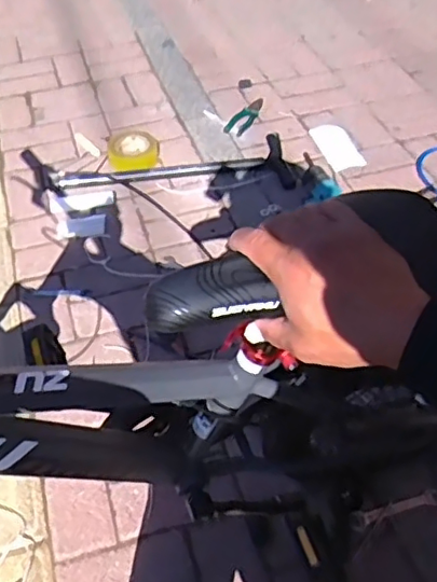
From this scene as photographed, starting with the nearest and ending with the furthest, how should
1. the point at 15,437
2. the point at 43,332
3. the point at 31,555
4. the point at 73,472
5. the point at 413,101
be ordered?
the point at 15,437
the point at 73,472
the point at 43,332
the point at 31,555
the point at 413,101

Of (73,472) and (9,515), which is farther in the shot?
(9,515)

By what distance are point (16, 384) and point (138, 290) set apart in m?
0.782

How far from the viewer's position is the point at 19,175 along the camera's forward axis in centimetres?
154.1

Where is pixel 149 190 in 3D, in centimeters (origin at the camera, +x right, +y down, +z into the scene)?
(-16.5, -24.2, 149.1)

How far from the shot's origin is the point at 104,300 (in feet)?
4.197

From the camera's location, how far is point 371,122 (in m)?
1.657

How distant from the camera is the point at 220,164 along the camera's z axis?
153.1 centimetres

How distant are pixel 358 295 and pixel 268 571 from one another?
0.619 metres

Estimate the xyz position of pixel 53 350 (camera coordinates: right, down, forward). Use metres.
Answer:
(-0.200, 0.071, 0.759)

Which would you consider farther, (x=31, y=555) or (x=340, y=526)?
(x=31, y=555)

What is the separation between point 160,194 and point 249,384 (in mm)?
934

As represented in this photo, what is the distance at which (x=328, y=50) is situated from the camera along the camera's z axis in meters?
1.906

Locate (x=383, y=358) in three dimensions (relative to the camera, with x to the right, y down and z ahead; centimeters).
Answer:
(11.4, 4.6, 45.4)

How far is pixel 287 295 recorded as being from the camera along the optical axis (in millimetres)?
465

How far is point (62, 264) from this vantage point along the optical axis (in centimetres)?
135.4

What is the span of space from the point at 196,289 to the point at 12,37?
1.871m

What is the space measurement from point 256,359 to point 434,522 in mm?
561

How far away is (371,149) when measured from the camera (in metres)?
1.605

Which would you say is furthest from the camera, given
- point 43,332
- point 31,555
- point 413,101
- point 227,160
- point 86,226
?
point 413,101

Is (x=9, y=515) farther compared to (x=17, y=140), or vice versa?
(x=17, y=140)

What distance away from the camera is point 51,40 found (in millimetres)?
1969

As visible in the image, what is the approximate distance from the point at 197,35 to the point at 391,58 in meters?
0.601
